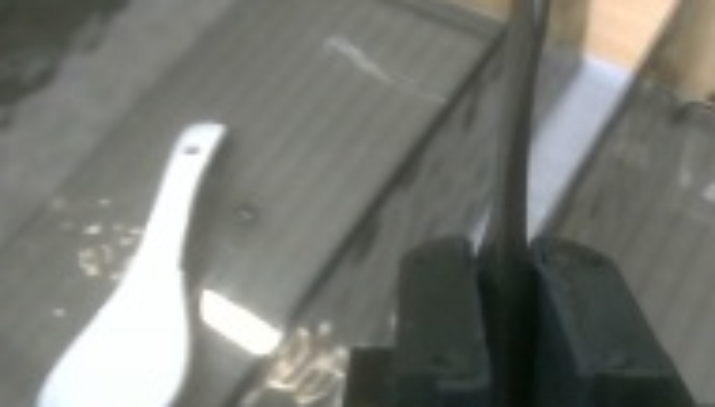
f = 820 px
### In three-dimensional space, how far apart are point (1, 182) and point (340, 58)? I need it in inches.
5.4 in

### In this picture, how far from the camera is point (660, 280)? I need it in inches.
10.5 in

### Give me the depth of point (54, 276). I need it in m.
0.302 m

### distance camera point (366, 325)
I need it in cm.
23.5 cm

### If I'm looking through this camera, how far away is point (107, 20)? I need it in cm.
34.0 cm

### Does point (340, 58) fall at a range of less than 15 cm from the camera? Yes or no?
no

